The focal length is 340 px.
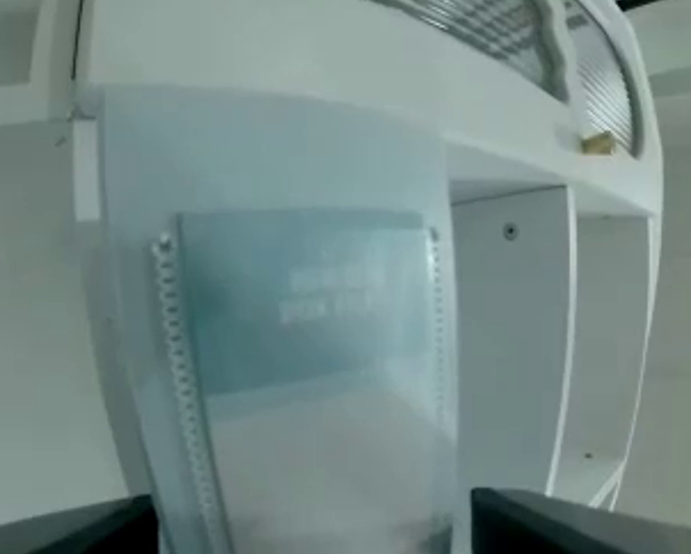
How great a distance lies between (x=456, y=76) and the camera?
6.62 inches

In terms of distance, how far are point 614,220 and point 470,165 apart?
1.461 ft

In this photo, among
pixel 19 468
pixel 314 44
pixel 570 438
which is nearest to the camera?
pixel 314 44

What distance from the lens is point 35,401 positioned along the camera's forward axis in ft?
0.821

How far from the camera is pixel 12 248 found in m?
0.245

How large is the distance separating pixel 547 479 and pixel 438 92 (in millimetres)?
339

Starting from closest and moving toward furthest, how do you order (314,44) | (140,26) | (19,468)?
(140,26), (314,44), (19,468)

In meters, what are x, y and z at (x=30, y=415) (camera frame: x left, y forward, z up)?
(0.310, 0.246, -0.127)

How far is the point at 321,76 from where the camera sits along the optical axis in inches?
4.97

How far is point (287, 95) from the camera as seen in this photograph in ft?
0.390

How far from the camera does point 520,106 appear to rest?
202 mm

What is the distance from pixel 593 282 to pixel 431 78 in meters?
0.527

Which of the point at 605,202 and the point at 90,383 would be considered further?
the point at 605,202

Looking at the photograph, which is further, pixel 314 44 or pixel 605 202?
pixel 605 202

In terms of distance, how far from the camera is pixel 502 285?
0.323m

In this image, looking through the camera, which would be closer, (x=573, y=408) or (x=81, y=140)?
(x=81, y=140)

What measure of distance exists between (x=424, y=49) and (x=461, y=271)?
0.815 ft

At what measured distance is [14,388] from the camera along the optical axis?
24.0 centimetres

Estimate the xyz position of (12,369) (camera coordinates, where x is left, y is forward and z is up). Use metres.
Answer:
(0.318, 0.241, -0.079)

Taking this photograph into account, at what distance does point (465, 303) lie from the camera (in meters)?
0.362

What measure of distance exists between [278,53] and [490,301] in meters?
0.296

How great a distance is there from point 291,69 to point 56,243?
29.5cm

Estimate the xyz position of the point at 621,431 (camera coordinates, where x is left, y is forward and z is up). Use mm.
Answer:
(-469, 462, -243)
